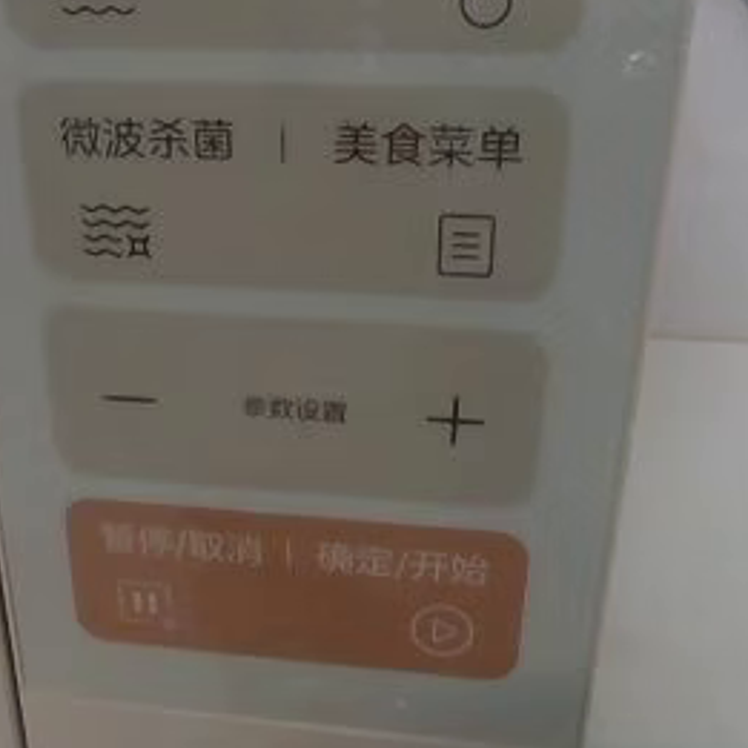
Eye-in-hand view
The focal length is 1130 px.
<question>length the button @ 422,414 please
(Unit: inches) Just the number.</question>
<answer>2.3</answer>
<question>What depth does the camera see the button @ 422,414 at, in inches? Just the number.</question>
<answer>5.1</answer>
